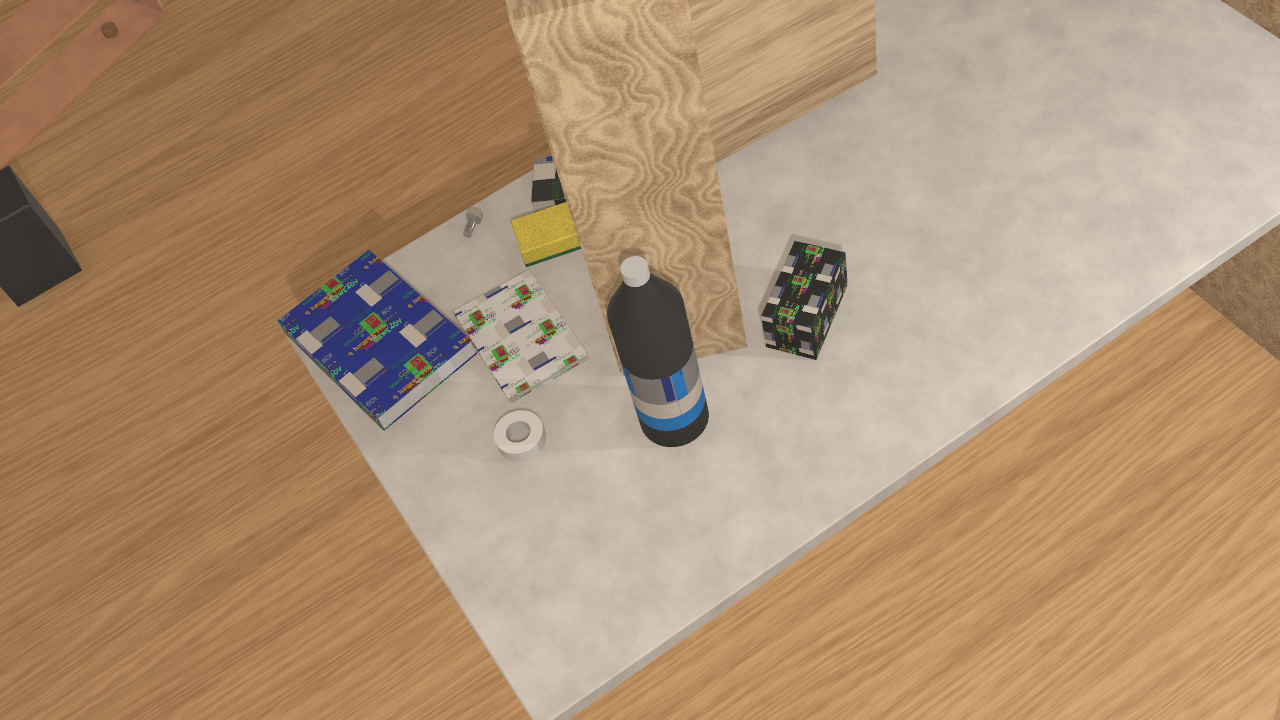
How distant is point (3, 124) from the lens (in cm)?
320.5

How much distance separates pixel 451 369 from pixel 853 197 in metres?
0.594

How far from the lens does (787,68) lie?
1903 mm

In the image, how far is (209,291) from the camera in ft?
9.261

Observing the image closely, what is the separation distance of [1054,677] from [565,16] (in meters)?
1.338

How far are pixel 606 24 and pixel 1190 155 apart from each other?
930 mm

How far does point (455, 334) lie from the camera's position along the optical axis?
1.837 metres

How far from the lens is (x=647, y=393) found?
1.625m

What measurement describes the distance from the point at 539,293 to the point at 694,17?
1.376 ft

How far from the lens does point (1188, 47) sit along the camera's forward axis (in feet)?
6.399

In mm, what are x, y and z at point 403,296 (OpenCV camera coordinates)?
(-322, -86, 1887)

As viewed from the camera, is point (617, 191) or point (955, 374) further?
point (955, 374)

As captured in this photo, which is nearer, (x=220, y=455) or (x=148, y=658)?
(x=148, y=658)

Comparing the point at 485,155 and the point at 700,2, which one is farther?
the point at 485,155

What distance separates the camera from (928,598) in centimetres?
221.1

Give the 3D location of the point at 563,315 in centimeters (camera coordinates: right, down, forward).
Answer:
(-10.3, -6.0, 186.4)

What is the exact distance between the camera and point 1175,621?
212.6 centimetres

